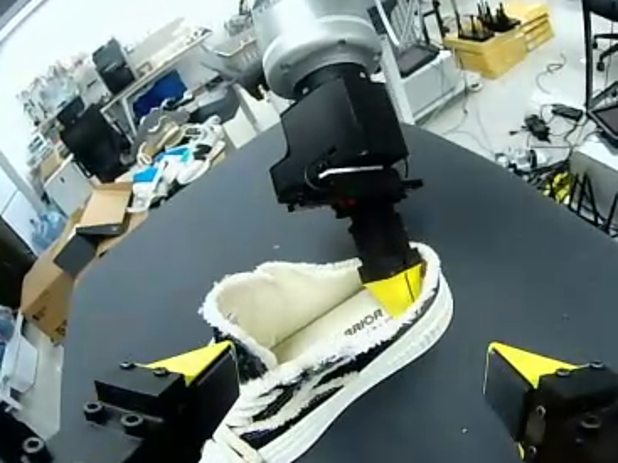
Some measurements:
From where the picture was taken, pixel column 495, row 53 is about 1.76 m away.
Of pixel column 404, row 31 and the shoe near column 329, row 352, the one with the larger depth is pixel column 404, row 31.
Straight-line distance, the shoe near column 329, row 352 to pixel column 238, row 53: 1.15 m.
